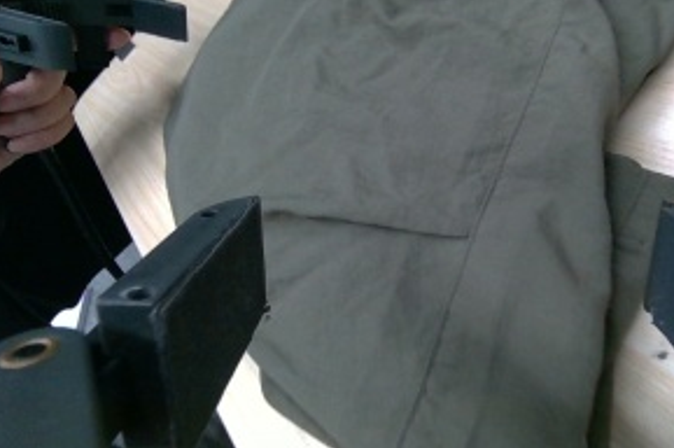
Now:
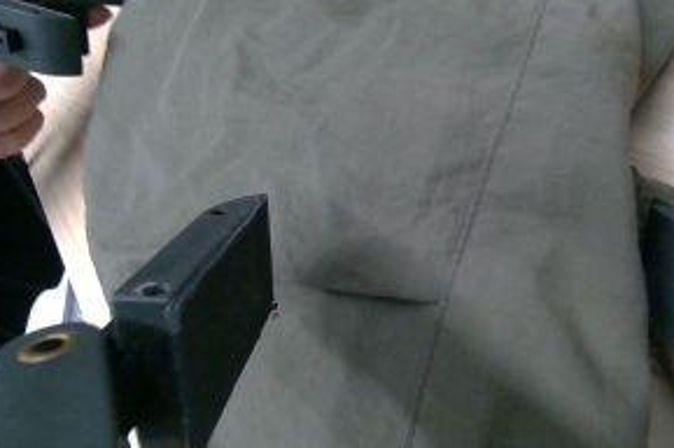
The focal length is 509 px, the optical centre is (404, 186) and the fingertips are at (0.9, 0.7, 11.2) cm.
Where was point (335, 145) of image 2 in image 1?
[396, 131]
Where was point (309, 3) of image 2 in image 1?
[375, 31]
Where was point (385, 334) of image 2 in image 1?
[427, 259]
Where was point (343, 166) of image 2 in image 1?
[402, 145]
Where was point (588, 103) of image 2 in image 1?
[577, 106]
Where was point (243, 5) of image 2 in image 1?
[323, 31]
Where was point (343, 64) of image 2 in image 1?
[401, 76]
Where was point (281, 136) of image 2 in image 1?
[352, 124]
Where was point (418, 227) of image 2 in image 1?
[456, 188]
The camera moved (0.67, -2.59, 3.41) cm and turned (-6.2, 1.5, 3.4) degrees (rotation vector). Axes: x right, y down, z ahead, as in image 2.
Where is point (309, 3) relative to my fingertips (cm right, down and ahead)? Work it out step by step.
In image 1: (375, 31)
Lens distortion: small
Corrected for the turn = (375, 31) rotated by (6.2, -1.5, -3.4) degrees = (349, -29)
Shift in x = 349 - 309 = 40 px
Pixels from centre = 349 - 404 = -55 px
Depth = (focal length * move right - pixels from centre * move ahead) / shift = (509 * 0.67 - (-55) * 3.41) / 40 = (341.03 - (-187.55)) / 40 = 528.58 / 40 = 13.2 cm
Right of the camera = (x - centre x) * depth / focal length = (309 - 404) * 13.2 / 509 = -2.5 cm
Down from the camera = (y - centre y) * depth / focal length = (3 - 186) * 13.2 / 509 = -4.7 cm
Offset = (right, down, depth) - fingertips = (-2.5, -4.7, 13.2) - (0.9, 0.7, 11.2) = (-3.4, -5.4, 2.0) cm
Between the fingers? no
